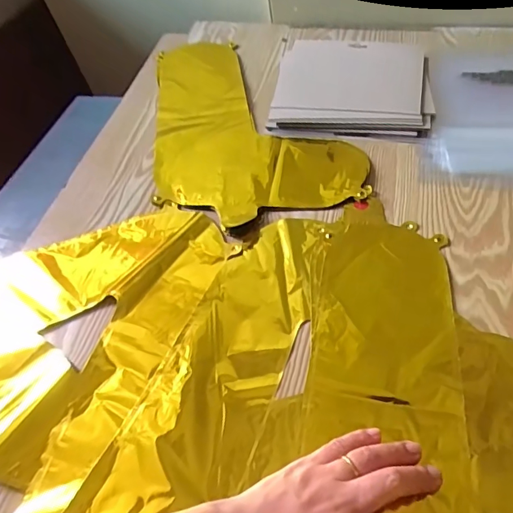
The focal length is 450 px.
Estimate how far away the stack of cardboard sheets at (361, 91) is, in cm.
61.2
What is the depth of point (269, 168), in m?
0.601
